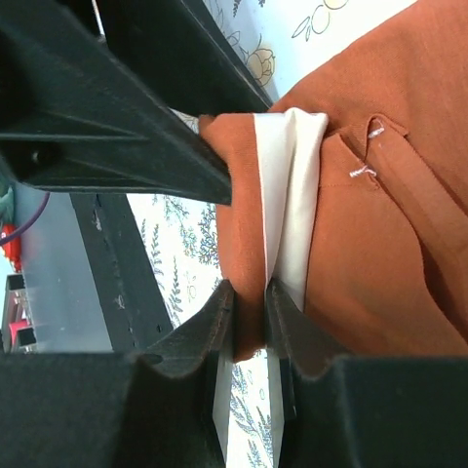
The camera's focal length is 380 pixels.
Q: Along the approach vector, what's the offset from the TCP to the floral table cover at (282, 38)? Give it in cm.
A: 8 centimetres
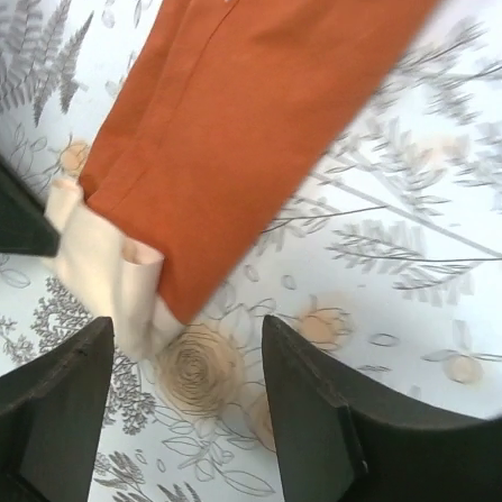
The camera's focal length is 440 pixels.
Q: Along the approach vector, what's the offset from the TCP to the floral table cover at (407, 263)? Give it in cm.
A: 2 centimetres
